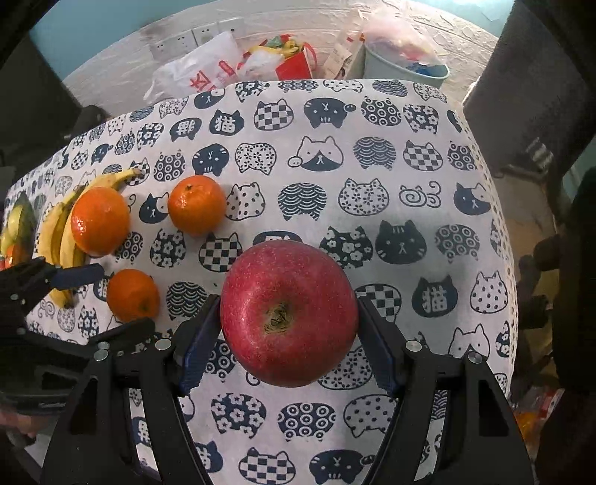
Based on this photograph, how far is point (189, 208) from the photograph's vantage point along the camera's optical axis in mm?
157

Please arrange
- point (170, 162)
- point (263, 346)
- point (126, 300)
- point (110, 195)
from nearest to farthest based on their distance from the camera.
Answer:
point (263, 346)
point (126, 300)
point (110, 195)
point (170, 162)

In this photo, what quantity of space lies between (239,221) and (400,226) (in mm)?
132

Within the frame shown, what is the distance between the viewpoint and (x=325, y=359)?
80 mm

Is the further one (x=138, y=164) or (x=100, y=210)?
(x=138, y=164)

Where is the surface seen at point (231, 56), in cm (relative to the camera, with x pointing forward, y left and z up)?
(50.1, 16.8, 54.6)

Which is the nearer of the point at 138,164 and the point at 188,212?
the point at 188,212

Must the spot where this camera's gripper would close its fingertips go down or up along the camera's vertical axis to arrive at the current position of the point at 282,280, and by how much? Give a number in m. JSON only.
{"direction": "up", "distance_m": 0.022}

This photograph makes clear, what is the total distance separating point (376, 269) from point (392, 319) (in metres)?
0.040

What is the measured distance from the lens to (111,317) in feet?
0.559

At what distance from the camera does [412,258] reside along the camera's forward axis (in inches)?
6.19

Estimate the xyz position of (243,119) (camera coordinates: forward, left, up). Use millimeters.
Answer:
(207, 45, 124)

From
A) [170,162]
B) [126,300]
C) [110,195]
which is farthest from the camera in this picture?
[170,162]

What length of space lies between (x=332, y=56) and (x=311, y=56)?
95 mm

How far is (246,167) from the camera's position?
7.93 inches

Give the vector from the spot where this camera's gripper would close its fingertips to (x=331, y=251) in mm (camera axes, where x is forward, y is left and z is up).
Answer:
(45, -32, 29)

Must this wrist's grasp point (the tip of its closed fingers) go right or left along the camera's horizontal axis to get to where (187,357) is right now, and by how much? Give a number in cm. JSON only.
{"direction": "left", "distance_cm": 3.7}

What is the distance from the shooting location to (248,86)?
0.202m

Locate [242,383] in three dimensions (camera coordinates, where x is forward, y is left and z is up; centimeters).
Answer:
(14.6, 3.4, -10.5)

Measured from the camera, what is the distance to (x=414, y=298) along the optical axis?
15.1 cm

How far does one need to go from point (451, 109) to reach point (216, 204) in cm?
25.8

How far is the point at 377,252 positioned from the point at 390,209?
0.125 ft

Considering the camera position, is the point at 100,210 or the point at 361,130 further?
the point at 361,130

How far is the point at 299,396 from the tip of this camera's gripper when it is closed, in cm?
7.5

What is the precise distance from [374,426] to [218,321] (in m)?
0.141

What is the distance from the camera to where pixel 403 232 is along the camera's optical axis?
165mm

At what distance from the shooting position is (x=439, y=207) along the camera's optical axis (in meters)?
0.163
